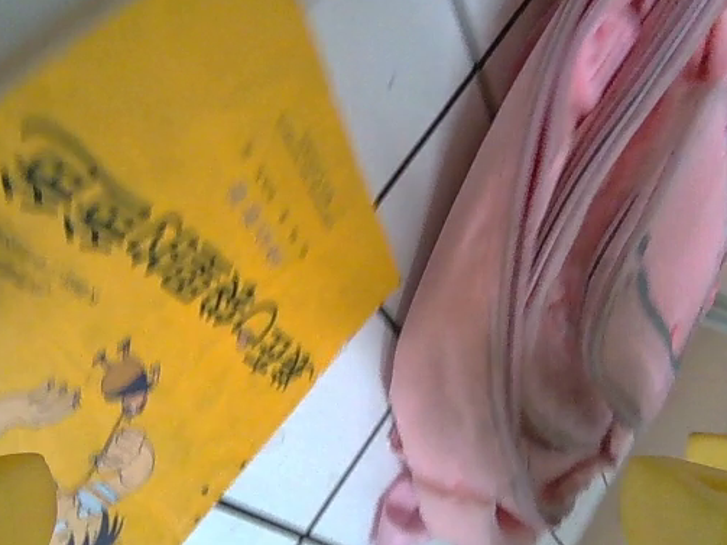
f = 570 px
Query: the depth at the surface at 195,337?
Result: The surface at 195,337 sits about 16.1 cm away.
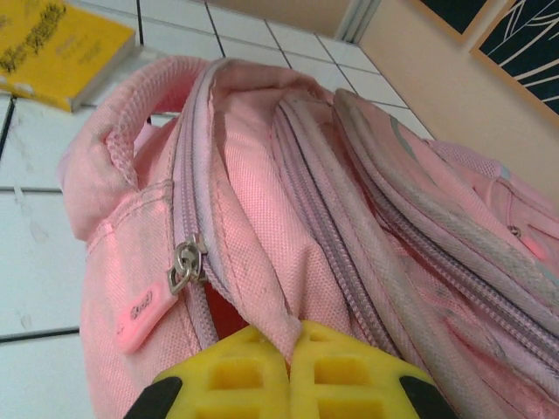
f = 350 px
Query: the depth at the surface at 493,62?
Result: The surface at 493,62 sits about 47.0 cm away.
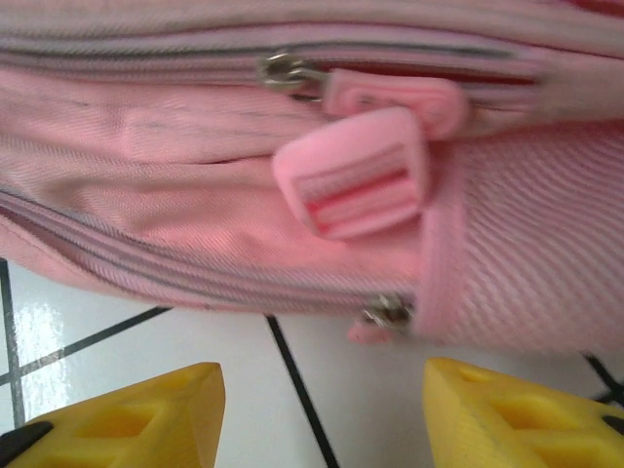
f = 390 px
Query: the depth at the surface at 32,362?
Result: The surface at 32,362 sits about 15.0 cm away.
